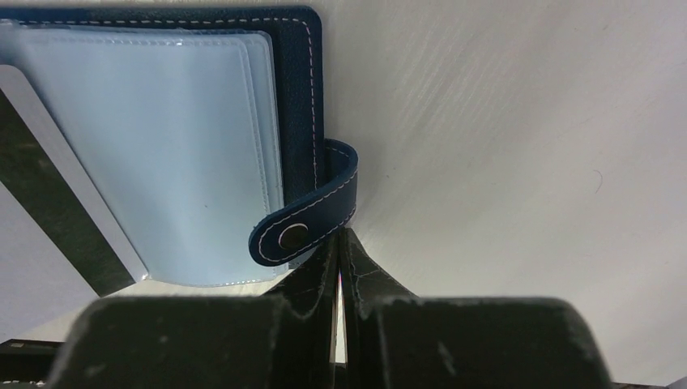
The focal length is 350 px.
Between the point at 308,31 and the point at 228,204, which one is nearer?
the point at 308,31

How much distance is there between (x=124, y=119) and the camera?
0.315 feet

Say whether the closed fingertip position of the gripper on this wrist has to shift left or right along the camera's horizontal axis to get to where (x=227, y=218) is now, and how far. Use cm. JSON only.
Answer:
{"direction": "left", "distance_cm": 3.8}

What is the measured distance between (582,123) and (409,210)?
0.073 m

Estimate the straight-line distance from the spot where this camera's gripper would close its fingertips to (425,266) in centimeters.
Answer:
5.3

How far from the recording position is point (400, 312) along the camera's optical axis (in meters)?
0.033

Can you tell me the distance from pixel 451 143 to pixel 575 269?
0.408 ft

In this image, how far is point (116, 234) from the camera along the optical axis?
0.123 metres

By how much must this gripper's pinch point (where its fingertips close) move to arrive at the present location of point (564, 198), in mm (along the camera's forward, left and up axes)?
(7, -101, 16)

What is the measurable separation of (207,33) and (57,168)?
6.2 cm

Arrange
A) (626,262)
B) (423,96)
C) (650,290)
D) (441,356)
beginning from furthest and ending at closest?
(650,290)
(626,262)
(423,96)
(441,356)

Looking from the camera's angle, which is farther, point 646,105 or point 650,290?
point 650,290

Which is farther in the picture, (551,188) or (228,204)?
(551,188)

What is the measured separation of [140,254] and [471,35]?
13.9cm

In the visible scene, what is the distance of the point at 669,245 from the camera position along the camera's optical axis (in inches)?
7.48

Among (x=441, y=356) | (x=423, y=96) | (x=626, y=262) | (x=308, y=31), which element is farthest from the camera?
(x=626, y=262)

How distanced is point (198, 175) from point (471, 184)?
0.341 ft

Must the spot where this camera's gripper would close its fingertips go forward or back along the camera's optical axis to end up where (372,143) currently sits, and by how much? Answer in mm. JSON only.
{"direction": "back", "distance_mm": 23}

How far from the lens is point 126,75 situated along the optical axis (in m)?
0.089

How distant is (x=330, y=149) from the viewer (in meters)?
0.118

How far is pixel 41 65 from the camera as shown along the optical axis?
8.8 cm

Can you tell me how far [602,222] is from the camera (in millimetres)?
170

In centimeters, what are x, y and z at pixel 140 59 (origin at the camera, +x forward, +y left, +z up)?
(8.7, 5.0, 3.4)

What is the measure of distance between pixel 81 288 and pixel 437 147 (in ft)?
0.460

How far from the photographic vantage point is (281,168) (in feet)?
0.374

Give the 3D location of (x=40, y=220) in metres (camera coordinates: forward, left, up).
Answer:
(0.107, 0.093, -0.008)

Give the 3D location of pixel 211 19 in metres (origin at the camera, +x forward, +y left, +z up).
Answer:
(0.090, 0.034, 0.046)
